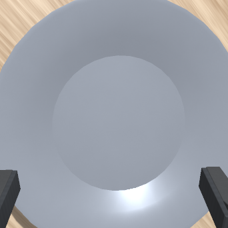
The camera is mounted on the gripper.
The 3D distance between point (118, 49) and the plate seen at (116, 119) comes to 4.6 centimetres.
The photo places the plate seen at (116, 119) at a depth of 19.5 centimetres.
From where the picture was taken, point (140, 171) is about 20.3 centimetres away.
